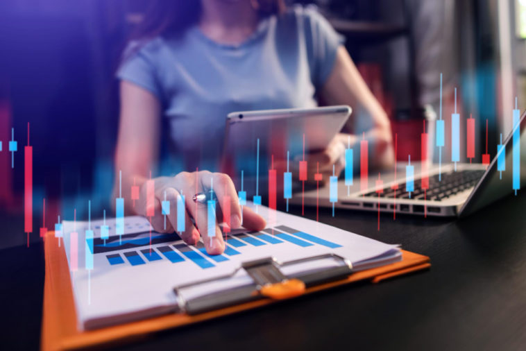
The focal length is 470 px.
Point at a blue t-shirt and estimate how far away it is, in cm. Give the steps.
Pixel: (232, 78)
Endpoints: (161, 101), (340, 41)
Size in the image = sqrt((340 - 161)**2 + (101 - 41)**2) = 189 px
Actual size ~ 35.7 cm
Depth = focal length * actual size / size in the image = 470 * 35.7 / 189 = 88.8 cm
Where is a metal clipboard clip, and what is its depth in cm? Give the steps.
Pixel: (262, 282)
Endpoints: (177, 300), (351, 264)
Size in the image = sqrt((351 - 177)**2 + (300 - 264)**2) = 178 px
Actual size ~ 11.6 cm
Depth = focal length * actual size / size in the image = 470 * 11.6 / 178 = 30.6 cm
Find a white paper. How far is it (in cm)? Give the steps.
Pixel: (166, 275)
Endpoints: (71, 281), (393, 245)
Size in the image = sqrt((393 - 71)**2 + (281 - 245)**2) = 324 px
Actual size ~ 22.6 cm
Depth = focal length * actual size / size in the image = 470 * 22.6 / 324 = 32.8 cm
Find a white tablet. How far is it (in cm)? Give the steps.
Pixel: (282, 131)
Endpoints: (224, 141), (348, 118)
Size in the image = sqrt((348 - 224)**2 + (141 - 118)**2) = 126 px
Actual size ~ 14.6 cm
Depth = focal length * actual size / size in the image = 470 * 14.6 / 126 = 54.5 cm
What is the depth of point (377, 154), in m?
0.795
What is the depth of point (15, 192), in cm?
84.5
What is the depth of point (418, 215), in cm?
48.0
